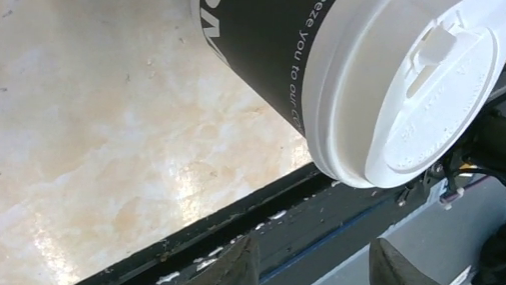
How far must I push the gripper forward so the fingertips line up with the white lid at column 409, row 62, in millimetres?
Something like 24 millimetres.
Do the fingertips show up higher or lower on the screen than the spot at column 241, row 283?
In the shot, the fingertips appear higher than the spot at column 241, row 283.
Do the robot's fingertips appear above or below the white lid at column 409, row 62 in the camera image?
The robot's fingertips appear below the white lid at column 409, row 62 in the camera image.
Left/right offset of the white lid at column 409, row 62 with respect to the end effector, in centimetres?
Maybe 2.7 centimetres to the right.
